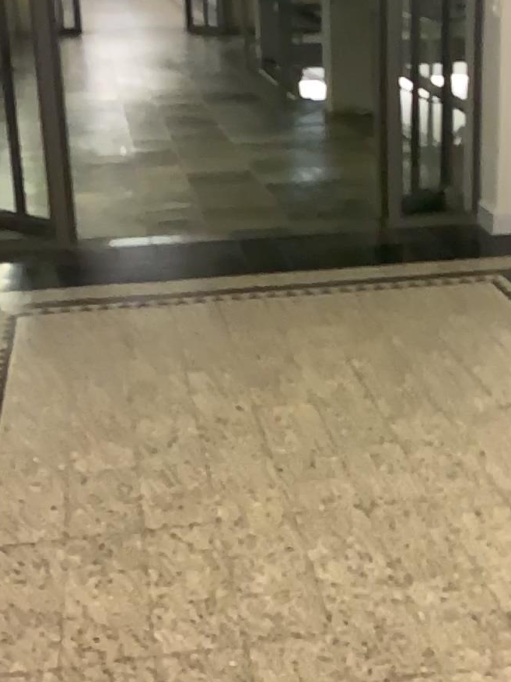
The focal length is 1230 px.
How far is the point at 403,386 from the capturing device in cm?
420

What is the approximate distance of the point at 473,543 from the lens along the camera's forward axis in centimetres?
314

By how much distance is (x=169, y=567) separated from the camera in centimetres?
310

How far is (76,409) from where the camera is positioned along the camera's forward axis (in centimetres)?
411

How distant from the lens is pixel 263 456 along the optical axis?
370 centimetres

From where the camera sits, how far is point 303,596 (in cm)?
294
